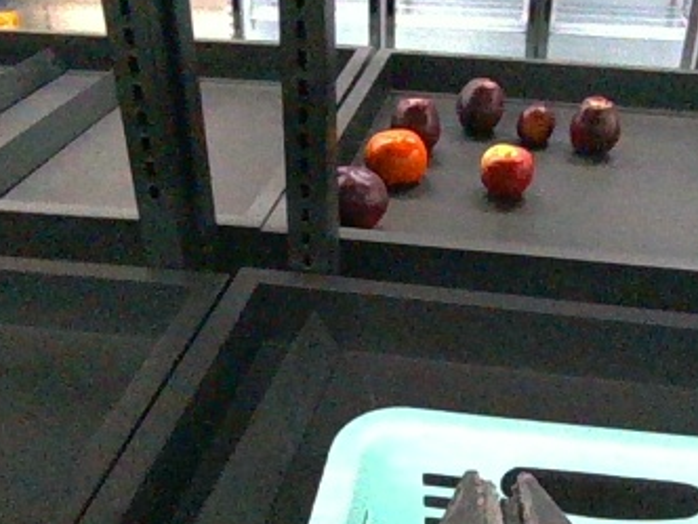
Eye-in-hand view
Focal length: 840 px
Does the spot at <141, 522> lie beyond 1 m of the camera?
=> no
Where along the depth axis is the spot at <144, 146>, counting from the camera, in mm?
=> Roughly 828 mm from the viewpoint.
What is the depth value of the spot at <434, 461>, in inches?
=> Maybe 17.5 in.
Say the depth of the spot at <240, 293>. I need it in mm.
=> About 817 mm.
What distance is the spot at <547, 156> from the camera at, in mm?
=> About 1301 mm from the camera.
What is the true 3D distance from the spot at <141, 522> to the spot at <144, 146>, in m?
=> Around 0.375 m, point to point.
